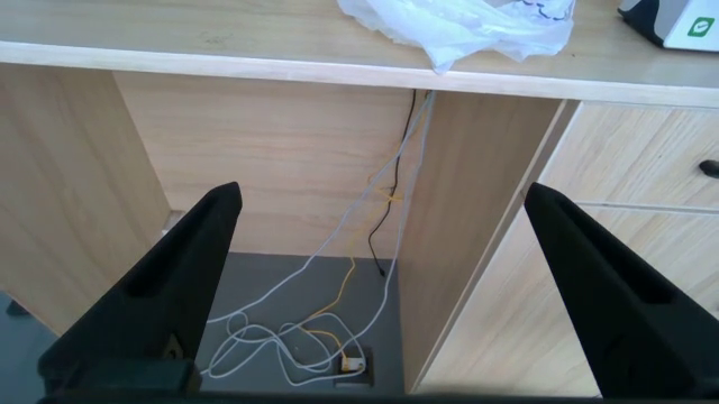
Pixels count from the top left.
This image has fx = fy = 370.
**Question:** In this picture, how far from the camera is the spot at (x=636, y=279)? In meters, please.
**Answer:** 0.088

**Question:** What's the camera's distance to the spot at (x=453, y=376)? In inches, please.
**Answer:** 33.9

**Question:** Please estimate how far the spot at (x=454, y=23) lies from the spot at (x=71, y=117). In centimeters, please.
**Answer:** 81.6

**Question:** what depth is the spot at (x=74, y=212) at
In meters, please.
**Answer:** 0.784

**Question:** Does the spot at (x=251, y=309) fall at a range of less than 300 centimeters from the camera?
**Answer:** Yes

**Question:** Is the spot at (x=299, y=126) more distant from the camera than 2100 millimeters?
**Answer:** No

